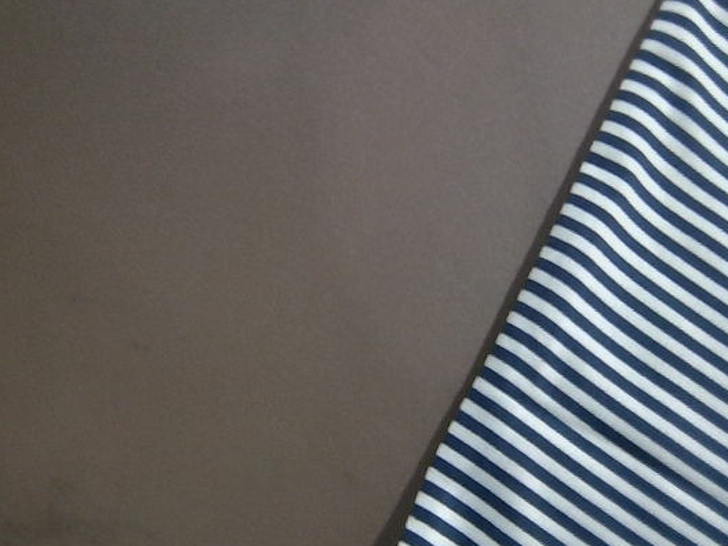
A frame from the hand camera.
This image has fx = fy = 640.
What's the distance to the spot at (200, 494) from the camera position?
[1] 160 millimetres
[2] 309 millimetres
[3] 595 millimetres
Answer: [1] 160 millimetres
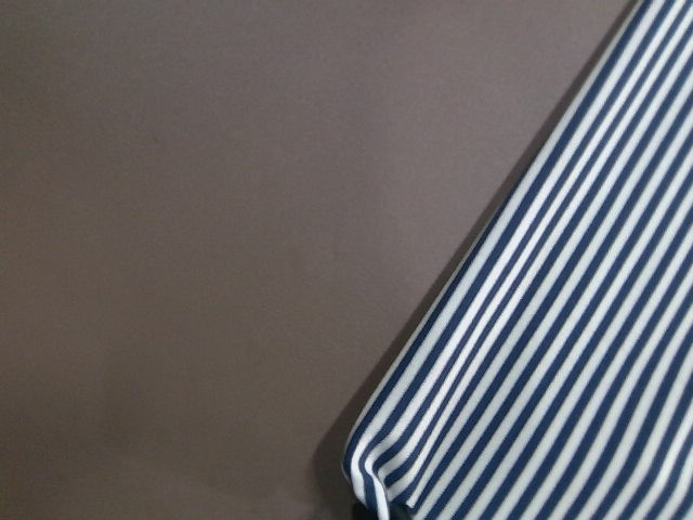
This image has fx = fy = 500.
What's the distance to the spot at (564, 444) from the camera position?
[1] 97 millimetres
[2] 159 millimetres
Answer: [2] 159 millimetres
